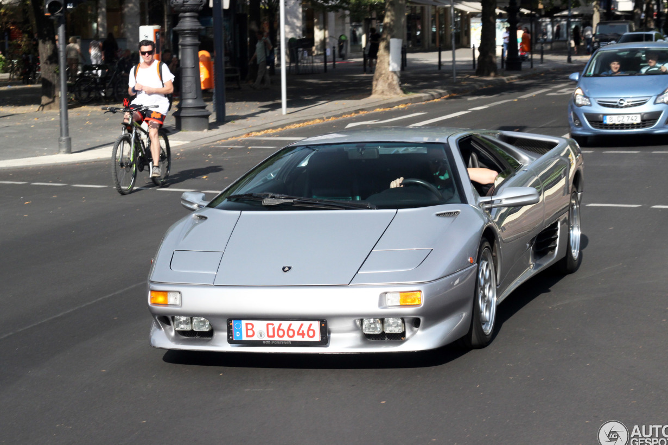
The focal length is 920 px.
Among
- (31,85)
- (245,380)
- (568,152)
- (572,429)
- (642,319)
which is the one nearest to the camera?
(572,429)

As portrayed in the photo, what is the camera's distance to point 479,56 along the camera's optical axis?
34816 mm

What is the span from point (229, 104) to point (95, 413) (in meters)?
21.3

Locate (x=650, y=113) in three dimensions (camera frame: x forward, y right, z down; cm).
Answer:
(1487, 512, -176)

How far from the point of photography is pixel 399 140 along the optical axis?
588 cm

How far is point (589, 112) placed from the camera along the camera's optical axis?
49.7ft

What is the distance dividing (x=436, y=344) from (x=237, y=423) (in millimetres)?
1090

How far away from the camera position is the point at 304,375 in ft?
15.9

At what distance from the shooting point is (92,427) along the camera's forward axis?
4.25 m

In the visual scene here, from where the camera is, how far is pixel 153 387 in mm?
4780

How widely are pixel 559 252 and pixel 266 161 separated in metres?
2.28

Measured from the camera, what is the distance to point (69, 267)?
313 inches

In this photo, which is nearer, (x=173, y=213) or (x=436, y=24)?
(x=173, y=213)

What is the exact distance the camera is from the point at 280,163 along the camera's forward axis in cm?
602

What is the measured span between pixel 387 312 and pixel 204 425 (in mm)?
1036

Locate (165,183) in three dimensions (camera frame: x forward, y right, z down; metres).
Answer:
(12.96, -2.38, -0.55)

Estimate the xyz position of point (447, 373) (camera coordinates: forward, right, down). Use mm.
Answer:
(4825, 599, 794)

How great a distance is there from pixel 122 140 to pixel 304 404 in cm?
827

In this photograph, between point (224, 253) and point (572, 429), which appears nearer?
point (572, 429)

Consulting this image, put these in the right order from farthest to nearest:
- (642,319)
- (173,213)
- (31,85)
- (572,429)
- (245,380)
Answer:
(31,85) → (173,213) → (642,319) → (245,380) → (572,429)

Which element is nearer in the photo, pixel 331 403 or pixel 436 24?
pixel 331 403

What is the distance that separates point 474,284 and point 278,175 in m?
1.63

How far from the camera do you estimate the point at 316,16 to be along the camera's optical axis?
2289 inches
